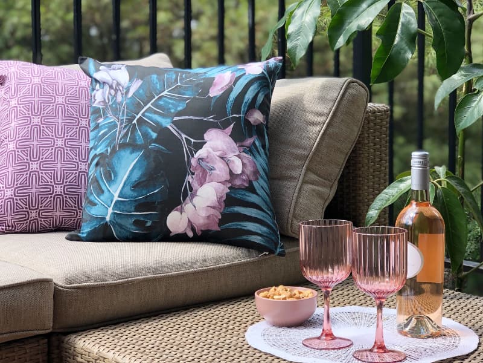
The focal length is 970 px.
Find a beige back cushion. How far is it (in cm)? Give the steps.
Location: (310, 144)
Endpoints: (286, 235), (328, 78)
Size in pixels = √((328 − 286)² + (235 − 78)²) = 163 px
Physical size ≈ 36.8 cm
Distance = focal length × physical size / size in pixels = 970 × 36.8 / 163 = 219.0 cm
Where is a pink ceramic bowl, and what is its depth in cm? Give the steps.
Location: (286, 308)
Endpoints: (256, 308), (315, 308)
Size in pixels = 315 − 256 = 59 px
Physical size ≈ 10.2 cm
Distance = focal length × physical size / size in pixels = 970 × 10.2 / 59 = 167.7 cm
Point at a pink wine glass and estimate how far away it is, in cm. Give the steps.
Location: (325, 268)
Endpoints: (325, 219), (326, 348)
Size in pixels = √((326 − 325)² + (348 − 219)²) = 129 px
Physical size ≈ 20.4 cm
Distance = focal length × physical size / size in pixels = 970 × 20.4 / 129 = 153.4 cm
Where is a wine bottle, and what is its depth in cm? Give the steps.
Location: (428, 255)
Endpoints: (421, 336), (422, 151)
Size in pixels = √((422 − 421)² + (336 − 151)²) = 185 px
Physical size ≈ 30.1 cm
Distance = focal length × physical size / size in pixels = 970 × 30.1 / 185 = 157.8 cm
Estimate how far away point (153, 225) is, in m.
2.033
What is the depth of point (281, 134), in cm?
221.9
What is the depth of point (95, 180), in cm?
209.5
